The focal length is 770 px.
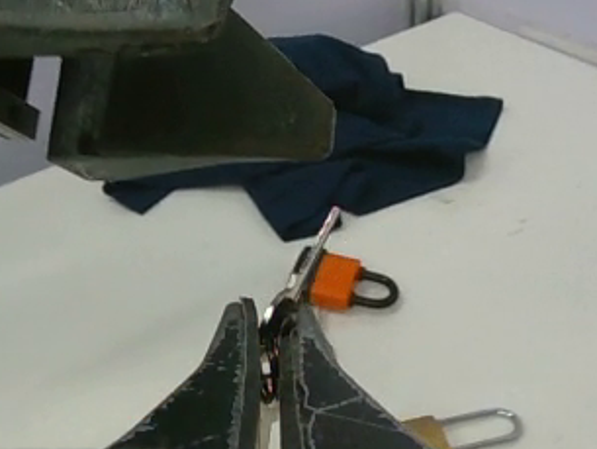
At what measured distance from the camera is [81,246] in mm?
598

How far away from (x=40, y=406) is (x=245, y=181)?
0.247 m

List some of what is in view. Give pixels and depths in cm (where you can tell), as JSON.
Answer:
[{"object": "silver keys", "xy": [278, 316]}, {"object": "brass padlock", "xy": [460, 434], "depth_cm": 43.1}, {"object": "orange padlock", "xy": [343, 283], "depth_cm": 51.3}, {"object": "navy cloth", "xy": [410, 148], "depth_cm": 63.0}]

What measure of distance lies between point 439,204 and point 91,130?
448 mm

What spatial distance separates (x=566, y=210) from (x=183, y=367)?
312 mm

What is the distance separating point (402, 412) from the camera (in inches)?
17.61

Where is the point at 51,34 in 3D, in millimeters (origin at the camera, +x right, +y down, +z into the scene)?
(-39, -30, 121)

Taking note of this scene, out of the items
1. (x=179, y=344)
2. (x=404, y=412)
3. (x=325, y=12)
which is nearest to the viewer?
(x=404, y=412)

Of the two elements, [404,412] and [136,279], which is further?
[136,279]

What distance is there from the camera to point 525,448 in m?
0.421

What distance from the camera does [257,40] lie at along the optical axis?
0.177 meters

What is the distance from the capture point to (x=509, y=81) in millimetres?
753

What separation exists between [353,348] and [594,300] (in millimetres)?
164

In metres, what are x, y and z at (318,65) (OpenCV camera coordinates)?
(0.017, -0.141, 0.681)

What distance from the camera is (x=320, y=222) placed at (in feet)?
1.936

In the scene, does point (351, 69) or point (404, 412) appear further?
point (351, 69)

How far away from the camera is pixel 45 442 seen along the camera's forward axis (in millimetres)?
450

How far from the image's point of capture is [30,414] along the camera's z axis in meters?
0.469
